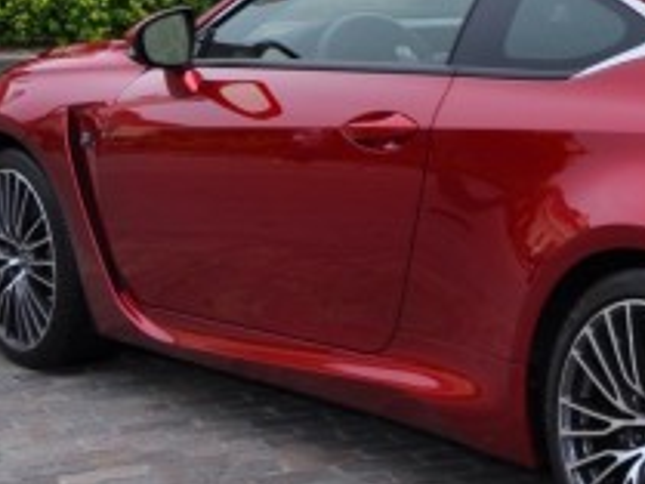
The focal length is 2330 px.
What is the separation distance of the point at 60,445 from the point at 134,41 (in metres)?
1.18

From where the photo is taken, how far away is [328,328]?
6036 millimetres

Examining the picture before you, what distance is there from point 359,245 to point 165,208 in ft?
3.12

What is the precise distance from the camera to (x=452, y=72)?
5.67 meters

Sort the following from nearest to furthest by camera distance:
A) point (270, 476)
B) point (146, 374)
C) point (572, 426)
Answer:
point (572, 426) < point (270, 476) < point (146, 374)

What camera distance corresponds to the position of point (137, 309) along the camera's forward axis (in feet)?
22.6

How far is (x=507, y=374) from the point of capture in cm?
539

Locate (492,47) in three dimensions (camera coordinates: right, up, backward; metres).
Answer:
(0.41, 0.47, -5.61)

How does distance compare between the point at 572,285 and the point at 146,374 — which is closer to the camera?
the point at 572,285

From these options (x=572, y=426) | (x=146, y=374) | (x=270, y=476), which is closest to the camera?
(x=572, y=426)

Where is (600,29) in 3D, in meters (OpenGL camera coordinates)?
(0.63, 0.49, -5.31)

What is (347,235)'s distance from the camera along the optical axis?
233 inches

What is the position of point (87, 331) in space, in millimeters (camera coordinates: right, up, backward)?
(-710, -274, -7285)

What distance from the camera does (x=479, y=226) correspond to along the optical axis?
545 centimetres

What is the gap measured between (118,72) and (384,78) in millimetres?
1365

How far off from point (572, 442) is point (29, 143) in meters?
2.61

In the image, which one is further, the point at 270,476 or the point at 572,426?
the point at 270,476

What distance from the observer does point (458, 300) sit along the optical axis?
555cm

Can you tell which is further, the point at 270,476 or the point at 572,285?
the point at 270,476

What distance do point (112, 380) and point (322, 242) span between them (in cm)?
157

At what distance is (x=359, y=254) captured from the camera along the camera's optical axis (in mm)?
5877

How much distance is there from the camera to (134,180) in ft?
22.2

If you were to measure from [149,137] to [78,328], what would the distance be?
0.83 m
